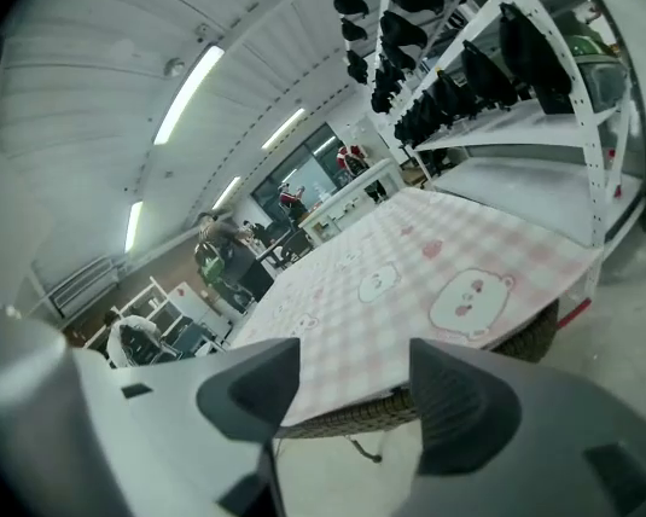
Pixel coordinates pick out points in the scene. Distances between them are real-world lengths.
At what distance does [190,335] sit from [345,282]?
251.6cm

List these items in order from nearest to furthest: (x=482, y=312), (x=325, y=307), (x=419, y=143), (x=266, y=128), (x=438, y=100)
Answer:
(x=482, y=312) < (x=325, y=307) < (x=438, y=100) < (x=419, y=143) < (x=266, y=128)

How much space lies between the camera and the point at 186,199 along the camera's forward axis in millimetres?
3646

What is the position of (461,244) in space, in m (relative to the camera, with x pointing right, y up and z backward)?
(0.180, 0.017, -0.196)

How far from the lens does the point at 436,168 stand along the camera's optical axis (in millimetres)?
2133

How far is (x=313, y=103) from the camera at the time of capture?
3.641m

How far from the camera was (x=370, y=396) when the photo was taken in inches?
5.68

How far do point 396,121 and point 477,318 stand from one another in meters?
2.100

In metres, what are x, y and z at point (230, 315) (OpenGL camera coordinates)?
(-2.307, -1.407, -4.266)

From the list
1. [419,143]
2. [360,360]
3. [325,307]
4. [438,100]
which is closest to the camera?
[360,360]

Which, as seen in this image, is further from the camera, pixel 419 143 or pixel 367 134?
pixel 367 134

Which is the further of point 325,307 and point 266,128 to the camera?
point 266,128

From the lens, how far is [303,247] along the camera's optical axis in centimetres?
249.0

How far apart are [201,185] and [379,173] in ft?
13.761

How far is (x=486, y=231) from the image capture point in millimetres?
173

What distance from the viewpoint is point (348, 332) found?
246 millimetres

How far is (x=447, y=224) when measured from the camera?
0.250 meters

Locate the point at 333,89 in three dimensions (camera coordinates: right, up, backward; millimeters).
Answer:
(129, 4158, -3510)

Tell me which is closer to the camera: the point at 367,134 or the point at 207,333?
the point at 207,333

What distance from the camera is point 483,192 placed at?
0.986 meters

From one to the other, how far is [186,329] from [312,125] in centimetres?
525.4

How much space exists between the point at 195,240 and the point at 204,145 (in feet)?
9.763

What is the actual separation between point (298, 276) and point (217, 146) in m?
3.648
